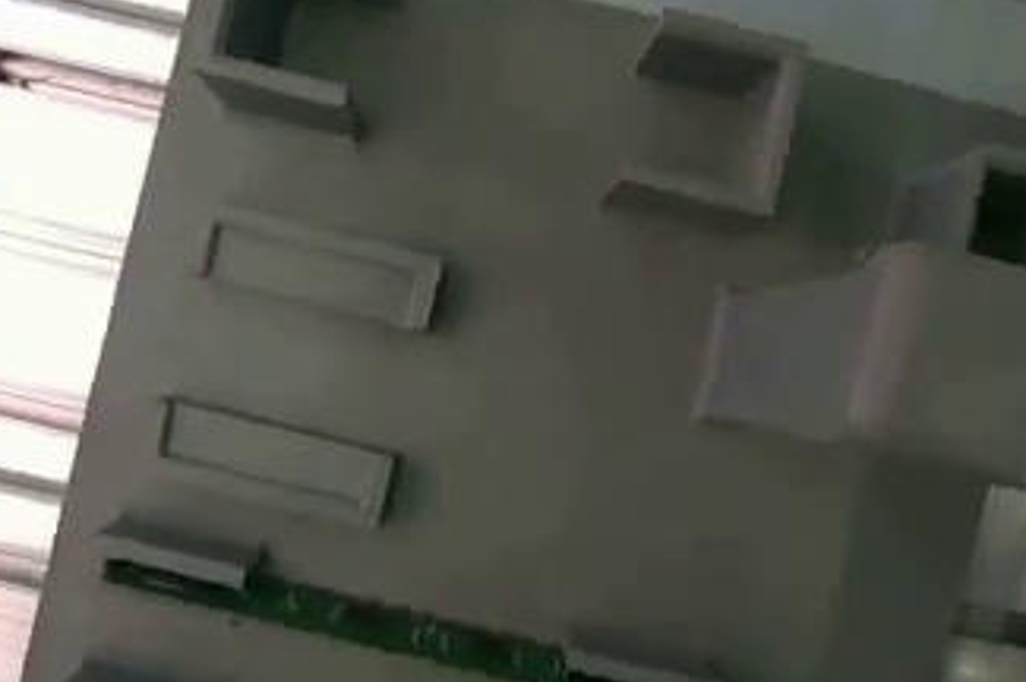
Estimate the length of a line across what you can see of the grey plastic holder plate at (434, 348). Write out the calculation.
Actual size ≈ 21.6 cm
Edge pixels: (111, 318), (974, 534)
Apparent size = √((974 − 111)² + (534 − 318)²) = 890 px
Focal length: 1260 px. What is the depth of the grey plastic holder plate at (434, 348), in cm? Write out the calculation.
Distance = focal length × actual size ÷ apparent size = 1260 × 21.6 ÷ 890 = 30.6 cm
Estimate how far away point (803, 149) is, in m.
0.30
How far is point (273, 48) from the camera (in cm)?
29.4
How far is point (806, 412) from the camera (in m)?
0.20
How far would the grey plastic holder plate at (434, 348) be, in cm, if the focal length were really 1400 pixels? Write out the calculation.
Distance = focal length × actual size ÷ apparent size = 1400 × 21.6 ÷ 890 = 34.0 cm
